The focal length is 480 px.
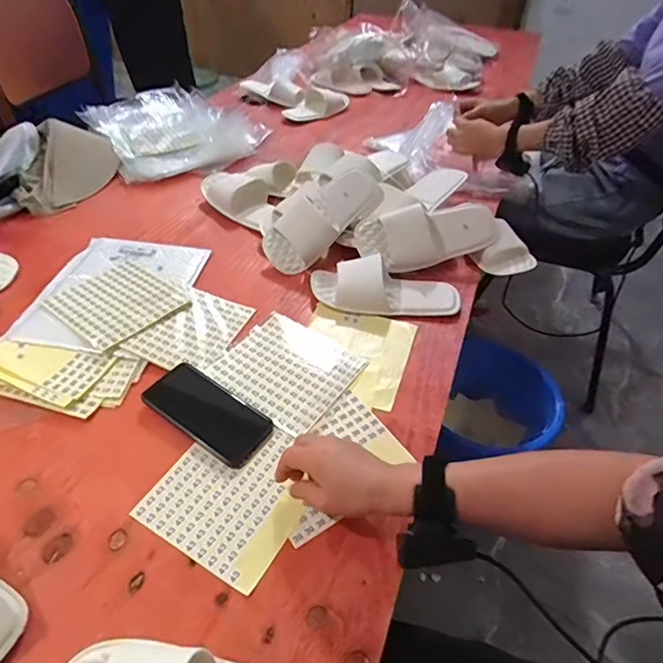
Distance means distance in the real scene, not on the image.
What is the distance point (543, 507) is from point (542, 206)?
0.807m

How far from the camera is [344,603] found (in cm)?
45.3

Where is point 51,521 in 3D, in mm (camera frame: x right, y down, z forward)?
(-291, 198, 501)

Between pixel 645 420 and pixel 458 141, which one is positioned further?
pixel 645 420

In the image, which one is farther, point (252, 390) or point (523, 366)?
point (523, 366)

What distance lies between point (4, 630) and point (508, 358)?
0.941m

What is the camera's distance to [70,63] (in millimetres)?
1583

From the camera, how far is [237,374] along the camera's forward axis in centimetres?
65.2

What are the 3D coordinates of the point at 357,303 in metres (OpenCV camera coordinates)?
(0.040, -0.043, 0.745)

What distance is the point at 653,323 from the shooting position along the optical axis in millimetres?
1539

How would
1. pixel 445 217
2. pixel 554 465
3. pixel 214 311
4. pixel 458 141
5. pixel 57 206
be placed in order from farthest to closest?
1. pixel 458 141
2. pixel 57 206
3. pixel 445 217
4. pixel 214 311
5. pixel 554 465

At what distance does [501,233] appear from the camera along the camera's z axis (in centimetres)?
82.9

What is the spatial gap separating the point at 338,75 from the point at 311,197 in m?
0.938

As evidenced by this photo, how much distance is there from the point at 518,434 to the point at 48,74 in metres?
1.802

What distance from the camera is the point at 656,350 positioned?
1460 millimetres

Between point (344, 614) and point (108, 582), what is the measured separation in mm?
226

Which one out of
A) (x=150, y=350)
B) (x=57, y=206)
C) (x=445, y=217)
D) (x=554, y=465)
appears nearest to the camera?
(x=554, y=465)

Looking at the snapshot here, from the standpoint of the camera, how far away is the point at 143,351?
2.175 feet

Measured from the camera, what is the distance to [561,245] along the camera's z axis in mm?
1075

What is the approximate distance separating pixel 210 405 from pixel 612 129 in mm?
829

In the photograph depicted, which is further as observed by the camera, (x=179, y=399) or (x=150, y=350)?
(x=150, y=350)

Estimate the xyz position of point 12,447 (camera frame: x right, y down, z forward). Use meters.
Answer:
(-0.371, 0.135, 0.561)

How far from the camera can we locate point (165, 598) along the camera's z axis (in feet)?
1.476
